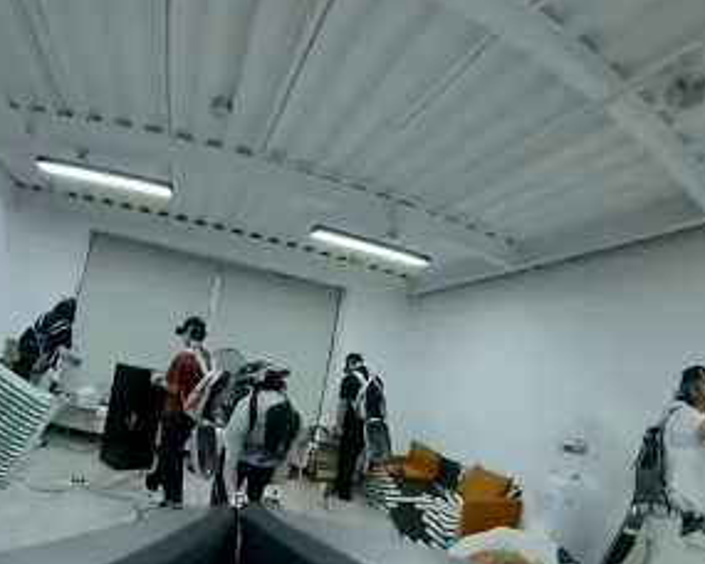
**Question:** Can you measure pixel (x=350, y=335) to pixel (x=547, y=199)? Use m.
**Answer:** 2.97 meters

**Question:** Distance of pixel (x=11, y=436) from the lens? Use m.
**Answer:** 0.17 meters

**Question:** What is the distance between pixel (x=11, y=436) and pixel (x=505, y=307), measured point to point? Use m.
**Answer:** 4.29 meters

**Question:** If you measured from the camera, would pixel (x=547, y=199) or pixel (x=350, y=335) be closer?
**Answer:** pixel (x=547, y=199)

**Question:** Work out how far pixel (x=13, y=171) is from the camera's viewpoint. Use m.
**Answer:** 3.09 meters

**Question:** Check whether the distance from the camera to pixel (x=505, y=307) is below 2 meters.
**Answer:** no

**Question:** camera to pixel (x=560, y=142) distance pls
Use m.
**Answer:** 2.32 meters

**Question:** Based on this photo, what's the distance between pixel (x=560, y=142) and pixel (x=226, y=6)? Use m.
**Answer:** 2.06 meters

